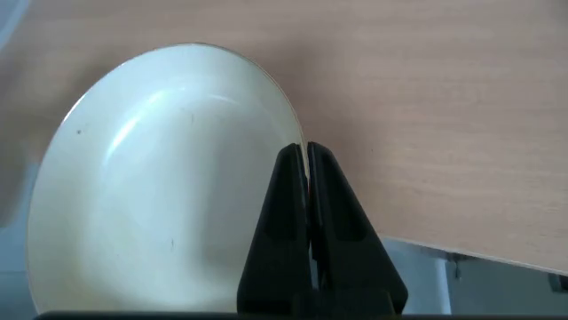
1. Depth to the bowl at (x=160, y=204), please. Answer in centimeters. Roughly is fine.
roughly 17 cm
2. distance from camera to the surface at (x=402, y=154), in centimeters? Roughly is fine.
roughly 24 cm
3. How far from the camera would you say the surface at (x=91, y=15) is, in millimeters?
roughly 449 mm
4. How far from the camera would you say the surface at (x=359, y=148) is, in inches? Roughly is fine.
roughly 10 in
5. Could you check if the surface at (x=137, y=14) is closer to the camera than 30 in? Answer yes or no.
yes
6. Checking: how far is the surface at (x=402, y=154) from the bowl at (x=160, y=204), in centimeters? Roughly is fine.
roughly 18 cm
